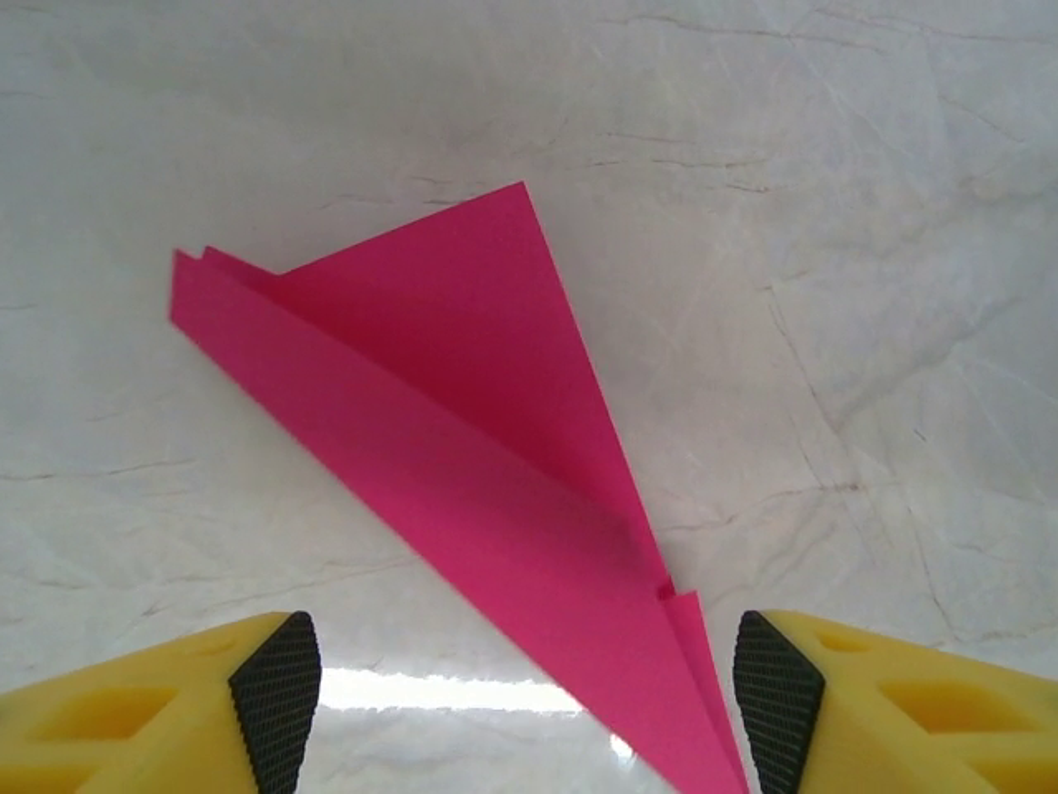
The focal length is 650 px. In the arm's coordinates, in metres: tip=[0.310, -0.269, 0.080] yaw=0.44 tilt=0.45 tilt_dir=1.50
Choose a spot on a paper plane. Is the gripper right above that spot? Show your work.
Paper plane: pixel (478, 478)
Going straight down, the gripper lands at: (464, 537)
Offset right in the picture ≈ 0.004 m
Offset up in the picture ≈ 0.013 m
Picture right, in the arm's axes = (cos(yaw), sin(yaw)) = (cos(0.44), sin(0.44)) = (0.905, 0.426)
Picture up, in the arm's axes = (-sin(yaw), cos(yaw)) = (-0.426, 0.905)
Move = offset right × picture right + offset up × picture up = 0.004 × (0.905, 0.426) + 0.013 × (-0.426, 0.905) = (-0.002, 0.013) m
New position = tip + move = (0.310, -0.269) + (-0.002, 0.013) = (0.308, -0.256) m
Distance to move = √((-0.002)² + 0.013²) = 0.013 m
Lined up (within 0.02 m)? 0.013 < 0.02, so yes
